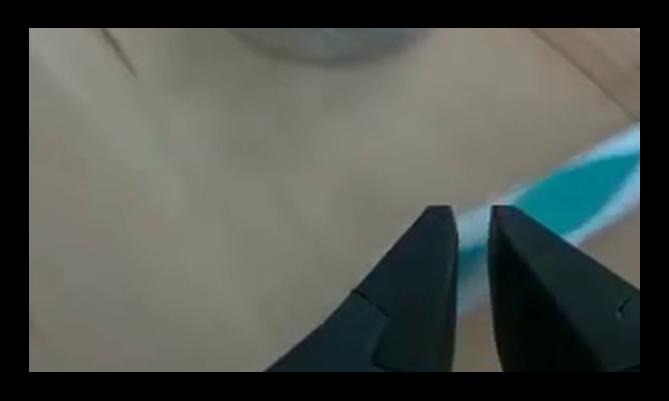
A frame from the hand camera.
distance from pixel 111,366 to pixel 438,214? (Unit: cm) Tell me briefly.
The distance of pixel 111,366 from pixel 438,214 is about 6.6 cm.
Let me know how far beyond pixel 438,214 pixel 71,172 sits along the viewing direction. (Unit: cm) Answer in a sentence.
The distance from the camera to pixel 71,172 minus the distance to pixel 438,214 comes out to 3.7 cm.
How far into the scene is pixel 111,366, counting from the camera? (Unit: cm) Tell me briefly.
From the lens, pixel 111,366 is about 12.8 cm away.
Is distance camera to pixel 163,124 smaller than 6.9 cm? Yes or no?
No
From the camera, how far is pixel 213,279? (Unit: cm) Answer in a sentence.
The estimated depth of pixel 213,279 from the camera is 13.0 cm.
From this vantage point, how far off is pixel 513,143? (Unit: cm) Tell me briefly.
From the lens, pixel 513,143 is about 12.8 cm away.
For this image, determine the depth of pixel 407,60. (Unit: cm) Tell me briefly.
Pixel 407,60 is at a depth of 13.5 cm.
